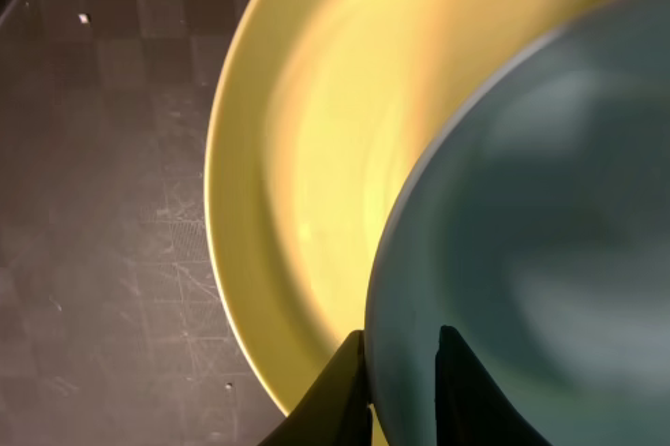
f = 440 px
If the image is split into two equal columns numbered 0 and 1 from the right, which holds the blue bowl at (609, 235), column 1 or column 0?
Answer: column 0
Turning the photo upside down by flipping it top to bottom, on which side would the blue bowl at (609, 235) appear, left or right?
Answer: right
